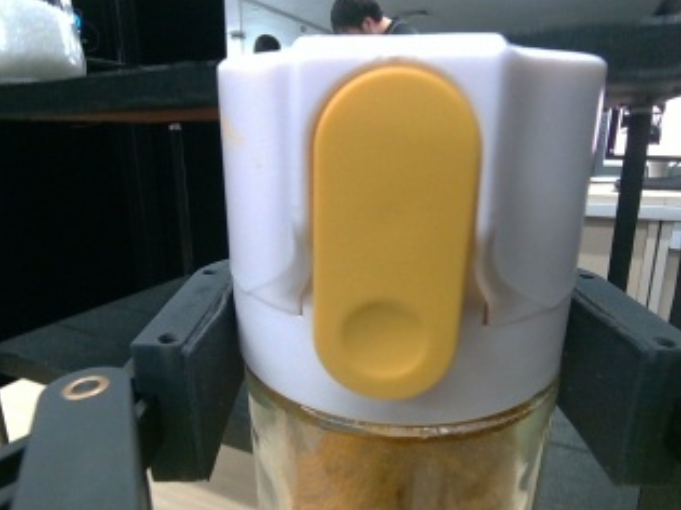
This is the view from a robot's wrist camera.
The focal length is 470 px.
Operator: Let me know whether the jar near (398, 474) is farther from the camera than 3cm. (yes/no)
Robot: yes
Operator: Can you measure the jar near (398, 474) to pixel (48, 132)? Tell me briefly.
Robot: Just about 154.1cm.
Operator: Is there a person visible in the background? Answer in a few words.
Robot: Yes, near the top.
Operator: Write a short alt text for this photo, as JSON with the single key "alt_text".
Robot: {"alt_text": "Close-up of a glass container with a white lid and a yellow tab, held between dark gripper fingers, with a person in the background."}
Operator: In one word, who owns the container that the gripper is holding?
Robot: Unknown
